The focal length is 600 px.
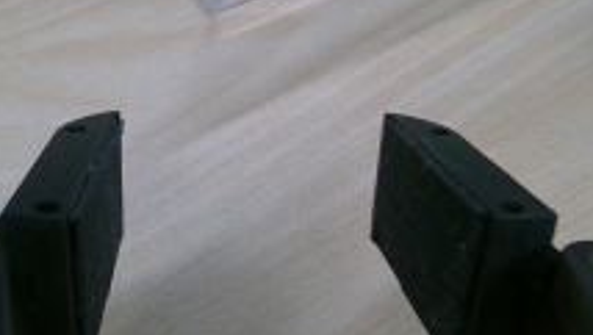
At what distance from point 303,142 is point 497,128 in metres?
0.05

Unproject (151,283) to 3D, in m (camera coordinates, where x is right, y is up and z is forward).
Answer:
(-0.030, -0.024, 0.121)

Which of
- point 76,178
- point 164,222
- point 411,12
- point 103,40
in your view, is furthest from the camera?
point 411,12

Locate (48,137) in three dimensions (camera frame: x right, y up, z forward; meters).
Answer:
(-0.057, 0.007, 0.132)

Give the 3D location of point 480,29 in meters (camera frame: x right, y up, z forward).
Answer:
(0.053, 0.040, 0.183)

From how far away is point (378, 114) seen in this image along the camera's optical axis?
0.518 ft

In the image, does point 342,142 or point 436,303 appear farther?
point 342,142

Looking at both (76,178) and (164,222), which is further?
(164,222)

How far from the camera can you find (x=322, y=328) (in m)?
0.12

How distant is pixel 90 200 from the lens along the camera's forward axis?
0.252 ft

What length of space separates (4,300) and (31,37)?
105 millimetres

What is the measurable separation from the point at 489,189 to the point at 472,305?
0.02 meters

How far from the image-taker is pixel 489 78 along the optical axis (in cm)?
17.3

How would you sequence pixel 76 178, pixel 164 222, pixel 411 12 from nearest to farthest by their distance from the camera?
pixel 76 178 < pixel 164 222 < pixel 411 12

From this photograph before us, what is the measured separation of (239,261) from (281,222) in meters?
0.01

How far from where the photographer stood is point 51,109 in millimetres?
136

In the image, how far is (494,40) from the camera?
18.2 centimetres

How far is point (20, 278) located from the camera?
0.07m

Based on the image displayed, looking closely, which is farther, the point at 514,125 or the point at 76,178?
the point at 514,125

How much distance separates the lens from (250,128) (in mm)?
146

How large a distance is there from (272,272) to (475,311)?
2.08 inches

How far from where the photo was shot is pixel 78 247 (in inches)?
2.83

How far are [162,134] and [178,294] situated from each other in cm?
3.9
